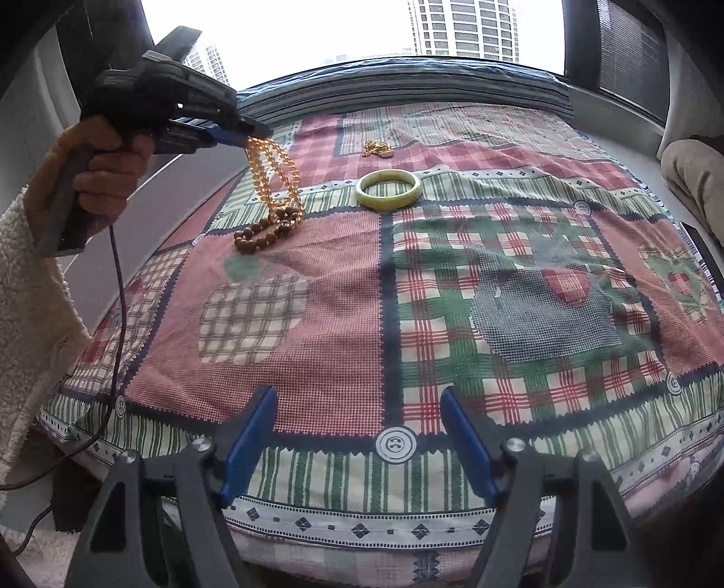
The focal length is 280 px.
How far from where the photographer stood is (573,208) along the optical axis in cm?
24.0

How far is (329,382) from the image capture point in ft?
0.585

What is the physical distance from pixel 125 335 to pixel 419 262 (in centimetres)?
33.3

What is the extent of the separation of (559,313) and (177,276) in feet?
1.268

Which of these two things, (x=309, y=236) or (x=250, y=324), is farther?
(x=309, y=236)

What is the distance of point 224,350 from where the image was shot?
0.207 m

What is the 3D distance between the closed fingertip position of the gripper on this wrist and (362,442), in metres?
0.046

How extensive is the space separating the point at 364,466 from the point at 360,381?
0.055 m

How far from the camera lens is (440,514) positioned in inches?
4.59

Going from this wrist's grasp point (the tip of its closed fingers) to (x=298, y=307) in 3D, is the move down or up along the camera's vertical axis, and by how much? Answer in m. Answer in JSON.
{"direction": "up", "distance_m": 0.040}

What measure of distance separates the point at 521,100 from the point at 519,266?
23.19 inches

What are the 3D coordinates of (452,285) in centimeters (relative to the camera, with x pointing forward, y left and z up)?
(21.0, -7.4, 2.2)

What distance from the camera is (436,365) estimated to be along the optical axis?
0.172 metres

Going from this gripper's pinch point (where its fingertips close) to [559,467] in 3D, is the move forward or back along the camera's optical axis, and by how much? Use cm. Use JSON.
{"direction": "back", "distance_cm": 7.2}

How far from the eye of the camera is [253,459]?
3.23 inches

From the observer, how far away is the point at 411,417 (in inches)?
6.17

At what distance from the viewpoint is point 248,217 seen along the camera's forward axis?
32.6 cm

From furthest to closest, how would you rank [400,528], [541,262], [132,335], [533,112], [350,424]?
[533,112] > [132,335] > [541,262] > [350,424] > [400,528]

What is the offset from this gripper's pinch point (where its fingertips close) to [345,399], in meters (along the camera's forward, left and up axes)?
(0.043, 0.009, -0.019)

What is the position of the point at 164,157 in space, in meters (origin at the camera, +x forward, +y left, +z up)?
(0.491, 0.486, 0.390)

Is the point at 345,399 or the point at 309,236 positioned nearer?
the point at 345,399

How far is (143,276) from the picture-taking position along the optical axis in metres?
0.308

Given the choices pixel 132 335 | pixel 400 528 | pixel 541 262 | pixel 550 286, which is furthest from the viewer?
pixel 132 335

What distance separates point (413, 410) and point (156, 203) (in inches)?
16.92

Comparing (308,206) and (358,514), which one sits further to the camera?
(308,206)

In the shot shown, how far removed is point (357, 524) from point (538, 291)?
204mm

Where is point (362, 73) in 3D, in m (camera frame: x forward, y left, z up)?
(0.462, -0.011, 0.546)
